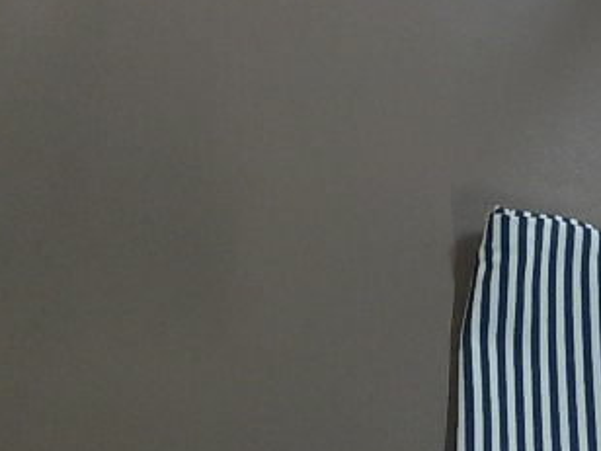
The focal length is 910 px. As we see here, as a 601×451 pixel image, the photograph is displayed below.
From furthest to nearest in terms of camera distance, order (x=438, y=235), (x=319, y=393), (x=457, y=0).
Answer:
(x=457, y=0), (x=438, y=235), (x=319, y=393)

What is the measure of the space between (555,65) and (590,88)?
1.8 centimetres

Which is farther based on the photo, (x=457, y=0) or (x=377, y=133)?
(x=457, y=0)

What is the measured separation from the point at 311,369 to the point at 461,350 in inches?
2.14

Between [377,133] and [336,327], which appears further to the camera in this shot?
[377,133]

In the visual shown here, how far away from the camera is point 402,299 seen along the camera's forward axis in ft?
1.079

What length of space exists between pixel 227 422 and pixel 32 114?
128 millimetres

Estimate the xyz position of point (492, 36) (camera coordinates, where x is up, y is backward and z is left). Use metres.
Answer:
(0.078, -0.367, -0.079)

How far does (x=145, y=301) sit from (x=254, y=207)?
0.049 metres

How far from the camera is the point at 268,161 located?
1.110 ft

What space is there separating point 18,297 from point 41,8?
108 mm

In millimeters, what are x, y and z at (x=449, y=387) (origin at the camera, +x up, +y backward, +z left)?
(-57, -321, -53)

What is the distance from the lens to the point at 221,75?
1.137 feet

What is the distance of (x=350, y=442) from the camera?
31.2 cm

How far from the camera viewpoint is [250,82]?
1.138ft

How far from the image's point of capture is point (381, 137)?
1.138 ft

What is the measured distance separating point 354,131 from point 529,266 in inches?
3.30

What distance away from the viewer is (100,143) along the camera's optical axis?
13.09 inches

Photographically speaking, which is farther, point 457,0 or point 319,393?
point 457,0

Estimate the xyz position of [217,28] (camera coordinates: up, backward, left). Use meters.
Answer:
(0.076, -0.352, 0.032)

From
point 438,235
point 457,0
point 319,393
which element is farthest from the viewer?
point 457,0

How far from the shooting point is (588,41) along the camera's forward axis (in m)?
0.372

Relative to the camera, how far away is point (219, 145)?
338 mm
